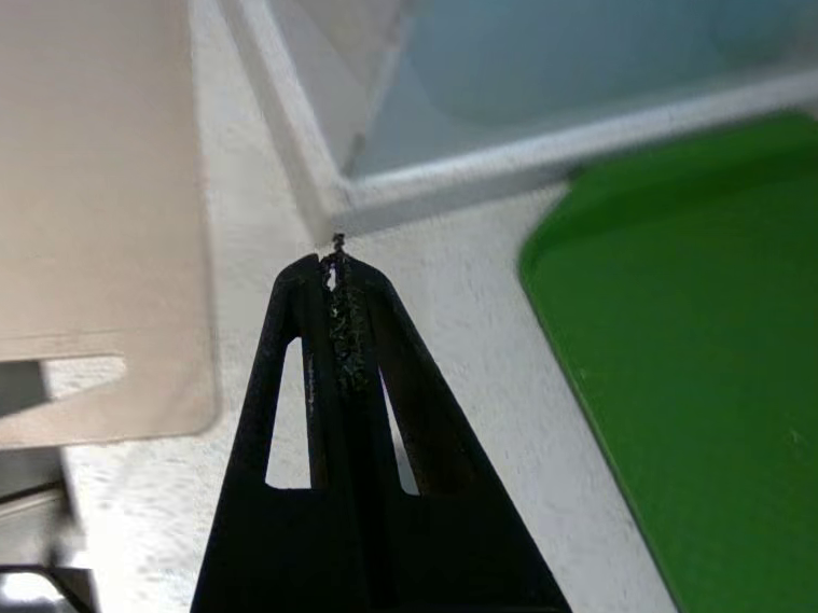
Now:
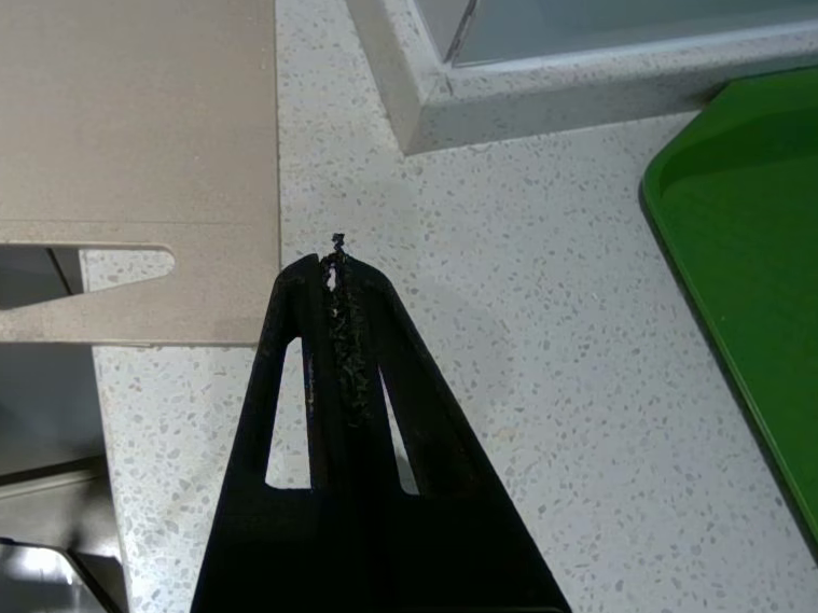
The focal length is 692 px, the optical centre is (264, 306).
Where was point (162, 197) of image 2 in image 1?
[111, 308]
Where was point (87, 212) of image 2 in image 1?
[46, 328]
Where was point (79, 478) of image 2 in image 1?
[51, 498]
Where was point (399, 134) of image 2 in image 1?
[311, 229]
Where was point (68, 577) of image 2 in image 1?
[51, 599]
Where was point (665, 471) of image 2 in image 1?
[539, 508]
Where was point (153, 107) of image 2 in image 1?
[96, 223]
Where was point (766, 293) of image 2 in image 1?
[620, 347]
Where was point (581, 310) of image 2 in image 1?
[469, 376]
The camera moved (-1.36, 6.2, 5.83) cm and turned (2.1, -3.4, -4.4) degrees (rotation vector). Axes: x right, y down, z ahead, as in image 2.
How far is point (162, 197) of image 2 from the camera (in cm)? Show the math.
Same point in image 1: (111, 308)
Lens distortion: small
With the camera's turn undone = (111, 308) rotated by (-2.1, 3.4, 4.4) degrees = (153, 323)
Parallax in y = 323 - 197 = 126 px
Pixels from centre = 323 - 306 = 17 px
Depth = (focal length × move down - pixels from centre × move ahead) / parallax = (692 × 6.2 - 17 × 5.83) / 126 = (4290.4 - 99.11) / 126 = 4191.29 / 126 = 33.3 cm
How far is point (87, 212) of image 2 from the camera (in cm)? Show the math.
Same point in image 1: (46, 328)
Lens distortion: small
With the camera's turn undone = (46, 328) rotated by (-2.1, 3.4, 4.4) degrees = (88, 338)
Parallax in y = 338 - 212 = 126 px
Pixels from centre = 338 - 306 = 32 px
Depth = (focal length × move down - pixels from centre × move ahead) / parallax = (692 × 6.2 - 32 × 5.83) / 126 = (4290.4 - 186.56) / 126 = 4103.84 / 126 = 32.6 cm
